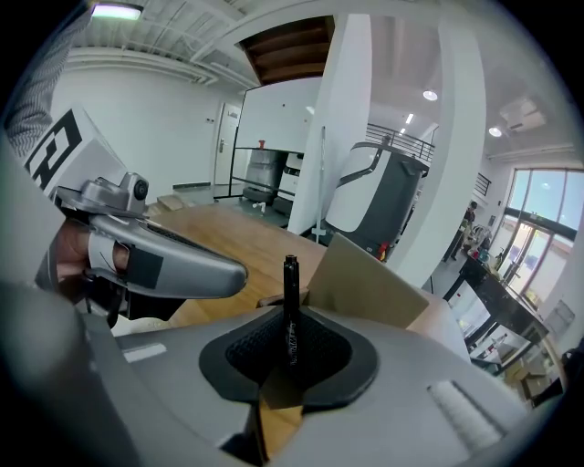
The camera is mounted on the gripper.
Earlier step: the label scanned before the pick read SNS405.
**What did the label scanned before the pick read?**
SNS405

**If I'm looking through this camera, how far away is the spot at (281, 245)? No need to be exact.**
0.38 m.

**At what distance from the camera does the spot at (272, 261) appear? No need to be exact.**
0.31 m.

**How far does the spot at (285, 208) lie from the point of view of this shot? No need to be exact.**
1.86 m.

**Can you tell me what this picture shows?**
A gripper's wide-angle view shows a black marker held upright over a wooden table, with another gripper on the left and a bright white room with pillars behind.

**Estimate the distance from the camera to the black marker seen at (290, 306). No need to be exact.**
0.10 m.

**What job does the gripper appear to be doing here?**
Picking up or placing a marker

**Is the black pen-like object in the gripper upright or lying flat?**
Upright

